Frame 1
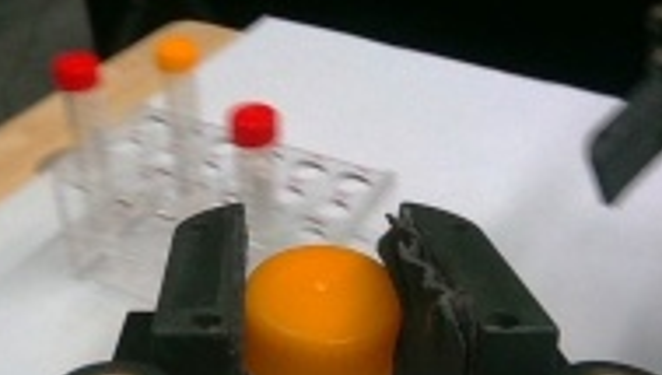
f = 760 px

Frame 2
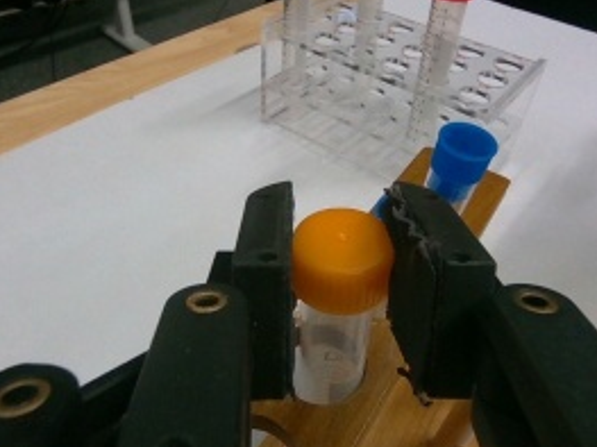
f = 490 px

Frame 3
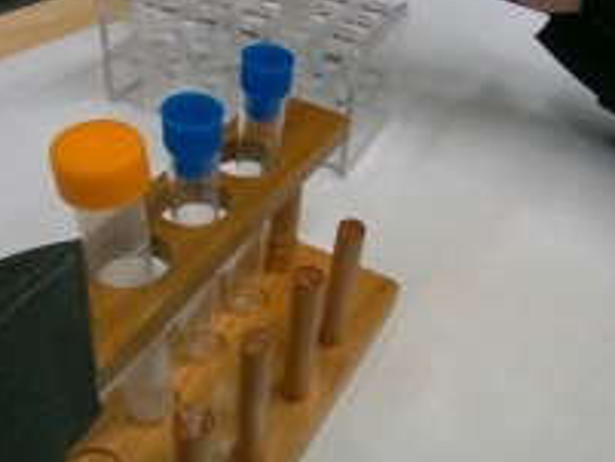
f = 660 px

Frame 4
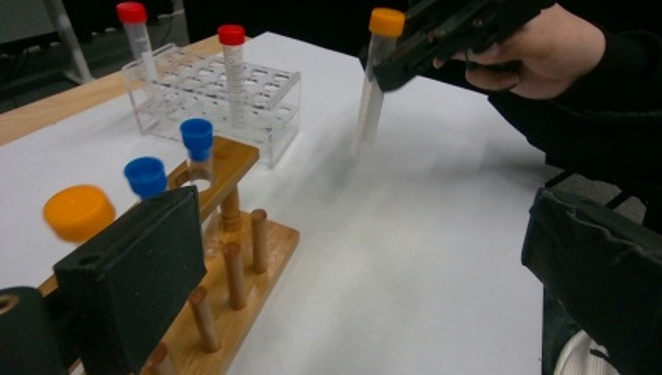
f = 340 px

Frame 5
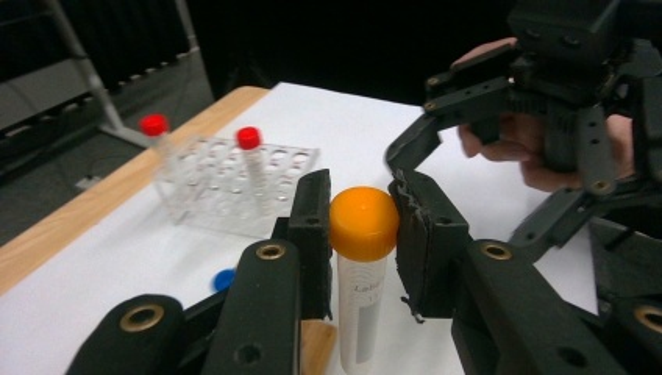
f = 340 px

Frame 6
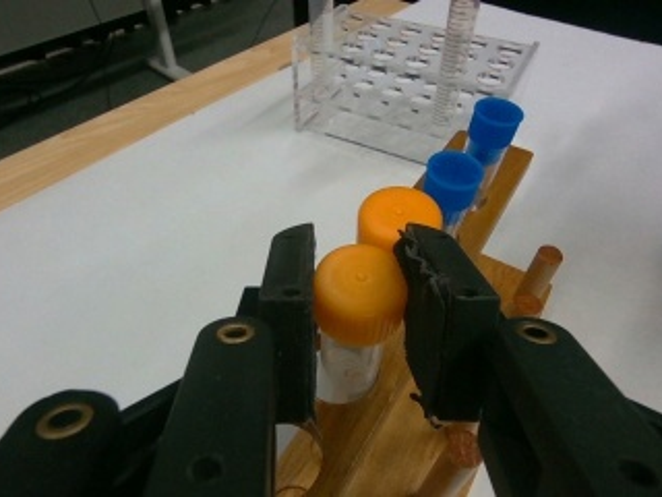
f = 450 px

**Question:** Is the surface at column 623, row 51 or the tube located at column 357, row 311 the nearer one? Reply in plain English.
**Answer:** Weighing the surface at column 623, row 51 against the tube located at column 357, row 311 for camera distance, the nearer is the tube located at column 357, row 311.

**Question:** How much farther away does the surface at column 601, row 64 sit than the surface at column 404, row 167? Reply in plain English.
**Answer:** Compared with the surface at column 404, row 167, the surface at column 601, row 64 is farther from the lens by 0.116 m.

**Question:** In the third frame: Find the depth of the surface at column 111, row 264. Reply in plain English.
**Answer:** The camera sees the surface at column 111, row 264 at a depth of 0.167 m.

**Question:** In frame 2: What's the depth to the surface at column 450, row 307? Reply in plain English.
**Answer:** The camera is separated from the surface at column 450, row 307 by 0.073 m.

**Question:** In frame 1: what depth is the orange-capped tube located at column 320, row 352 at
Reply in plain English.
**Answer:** The depth of the orange-capped tube located at column 320, row 352 is 0.083 m.

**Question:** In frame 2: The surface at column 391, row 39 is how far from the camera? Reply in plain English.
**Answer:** The surface at column 391, row 39 has a depth from the camera of 0.305 m.

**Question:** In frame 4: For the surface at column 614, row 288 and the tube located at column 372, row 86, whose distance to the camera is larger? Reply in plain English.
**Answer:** Looking at the surface at column 614, row 288 and the tube located at column 372, row 86, the one further back is the tube located at column 372, row 86.

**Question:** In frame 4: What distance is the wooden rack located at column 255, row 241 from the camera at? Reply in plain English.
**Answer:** The wooden rack located at column 255, row 241 lies at roughly 0.213 m from the camera.

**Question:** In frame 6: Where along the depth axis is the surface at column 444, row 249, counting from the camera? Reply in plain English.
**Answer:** In camera coordinates, the surface at column 444, row 249 has a depth of 0.089 m.

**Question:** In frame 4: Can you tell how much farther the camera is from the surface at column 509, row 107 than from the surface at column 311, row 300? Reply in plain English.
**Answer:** Behind the surface at column 311, row 300, at a greater camera distance, sits the surface at column 509, row 107, by 0.109 m.

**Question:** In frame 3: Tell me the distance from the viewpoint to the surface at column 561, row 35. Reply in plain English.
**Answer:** Looking through the camera, the surface at column 561, row 35 is about 0.381 m away.

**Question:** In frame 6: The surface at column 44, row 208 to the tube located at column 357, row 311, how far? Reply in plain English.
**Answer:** The vector from the surface at column 44, row 208 to the tube located at column 357, row 311 has a length of 0.293 m.

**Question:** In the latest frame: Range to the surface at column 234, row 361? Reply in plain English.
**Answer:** Looking through the camera, the surface at column 234, row 361 is about 0.062 m away.

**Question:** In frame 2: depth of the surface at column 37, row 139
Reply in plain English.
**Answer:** Along the camera's viewing axis, the surface at column 37, row 139 is 0.325 m out.

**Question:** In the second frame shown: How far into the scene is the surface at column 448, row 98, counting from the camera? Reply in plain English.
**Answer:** From the lens, the surface at column 448, row 98 is about 0.259 m away.

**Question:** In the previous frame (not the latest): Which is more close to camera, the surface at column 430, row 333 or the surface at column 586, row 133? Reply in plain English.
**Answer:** Looking at the surface at column 430, row 333 and the surface at column 586, row 133, the camera sits closer to the surface at column 586, row 133.

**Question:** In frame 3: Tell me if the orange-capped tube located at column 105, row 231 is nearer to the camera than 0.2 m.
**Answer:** Yep.

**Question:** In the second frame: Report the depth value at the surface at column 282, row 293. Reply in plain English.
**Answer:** By my estimate, the surface at column 282, row 293 is 0.076 m from the camera.

